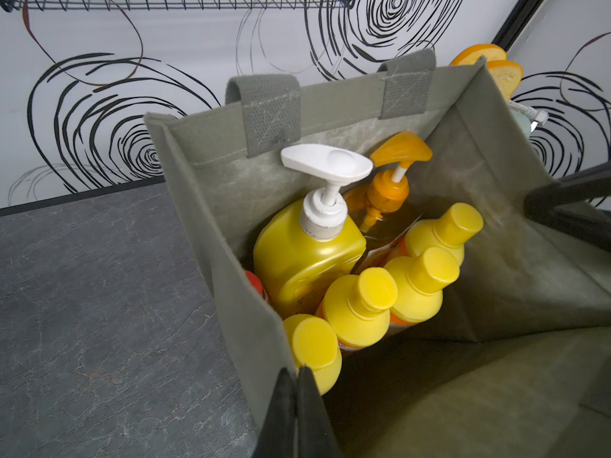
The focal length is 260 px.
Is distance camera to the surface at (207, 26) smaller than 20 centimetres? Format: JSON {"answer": false}
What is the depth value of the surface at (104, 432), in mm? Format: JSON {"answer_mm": 289}
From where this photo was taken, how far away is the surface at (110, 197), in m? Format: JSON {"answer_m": 0.448}
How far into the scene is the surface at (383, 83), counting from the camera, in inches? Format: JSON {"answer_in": 7.1}
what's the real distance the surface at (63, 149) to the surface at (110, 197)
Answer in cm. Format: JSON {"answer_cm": 9.5}
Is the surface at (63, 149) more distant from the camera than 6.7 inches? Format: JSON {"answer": true}
